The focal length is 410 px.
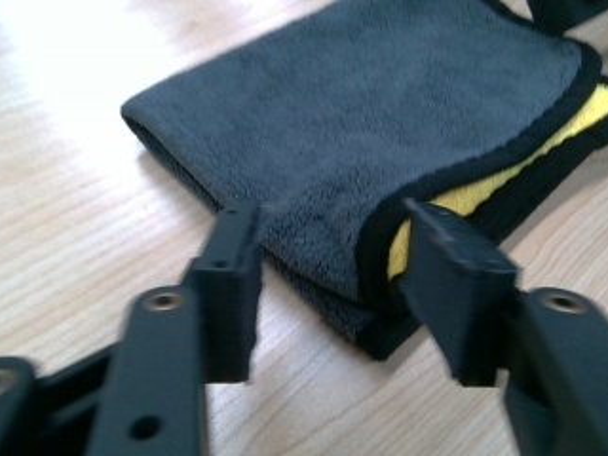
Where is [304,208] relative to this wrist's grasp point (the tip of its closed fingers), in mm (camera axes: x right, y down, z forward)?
(-7, -13, 28)

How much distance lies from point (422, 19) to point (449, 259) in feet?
0.634

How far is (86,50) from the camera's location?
241 mm

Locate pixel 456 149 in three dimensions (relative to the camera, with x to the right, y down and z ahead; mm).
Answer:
(61, -31, 165)

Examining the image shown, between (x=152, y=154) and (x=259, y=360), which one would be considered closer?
(x=259, y=360)

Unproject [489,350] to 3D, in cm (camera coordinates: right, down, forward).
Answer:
(3.4, 2.3, 7.7)

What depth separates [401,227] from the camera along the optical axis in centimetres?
11.2

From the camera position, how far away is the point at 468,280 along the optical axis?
0.239 ft

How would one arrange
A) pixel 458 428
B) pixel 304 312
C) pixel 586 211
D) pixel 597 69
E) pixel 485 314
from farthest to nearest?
1. pixel 597 69
2. pixel 586 211
3. pixel 304 312
4. pixel 458 428
5. pixel 485 314

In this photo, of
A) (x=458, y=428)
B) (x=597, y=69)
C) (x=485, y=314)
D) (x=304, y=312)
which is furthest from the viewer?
(x=597, y=69)

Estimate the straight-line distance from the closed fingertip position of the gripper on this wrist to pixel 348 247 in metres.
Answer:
0.014

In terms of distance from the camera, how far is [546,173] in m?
0.164

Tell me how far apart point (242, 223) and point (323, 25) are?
164 mm

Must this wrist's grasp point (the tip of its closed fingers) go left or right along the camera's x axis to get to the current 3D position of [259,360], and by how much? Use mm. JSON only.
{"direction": "left", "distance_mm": 22}

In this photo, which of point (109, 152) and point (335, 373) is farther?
point (109, 152)

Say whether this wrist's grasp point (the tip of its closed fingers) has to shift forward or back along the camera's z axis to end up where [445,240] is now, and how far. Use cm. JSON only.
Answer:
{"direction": "back", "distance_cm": 3.0}

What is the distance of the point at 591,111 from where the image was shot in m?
0.180

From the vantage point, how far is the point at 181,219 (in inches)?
6.45

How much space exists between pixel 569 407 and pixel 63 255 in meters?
0.160

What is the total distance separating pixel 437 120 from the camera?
177 millimetres

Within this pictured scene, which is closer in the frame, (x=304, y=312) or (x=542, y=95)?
(x=304, y=312)

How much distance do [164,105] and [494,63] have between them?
15.9 centimetres

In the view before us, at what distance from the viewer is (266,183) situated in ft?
0.502

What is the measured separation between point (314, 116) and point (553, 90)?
110 mm

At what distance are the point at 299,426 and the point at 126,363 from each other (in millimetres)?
76

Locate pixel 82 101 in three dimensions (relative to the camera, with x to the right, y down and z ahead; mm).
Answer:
(-116, -66, 211)

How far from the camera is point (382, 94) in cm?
18.8
